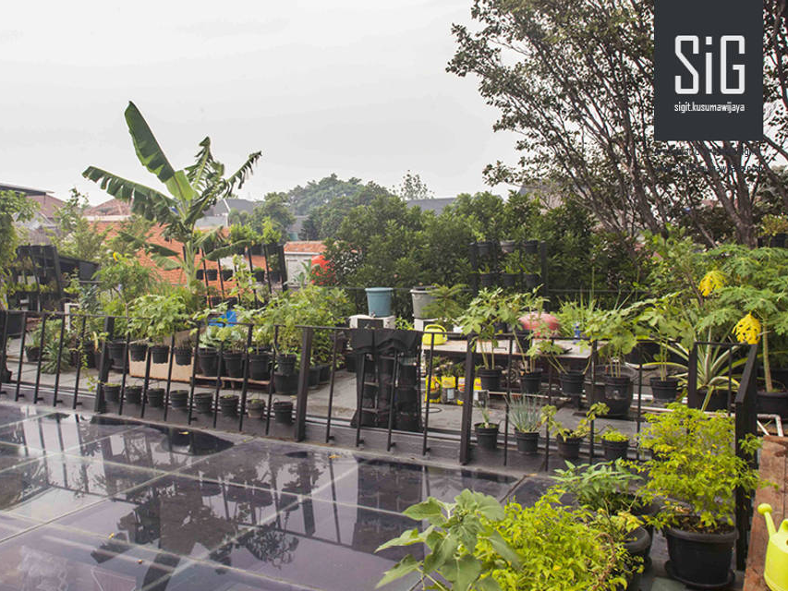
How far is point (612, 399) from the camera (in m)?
5.203
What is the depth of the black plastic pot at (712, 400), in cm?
516.0
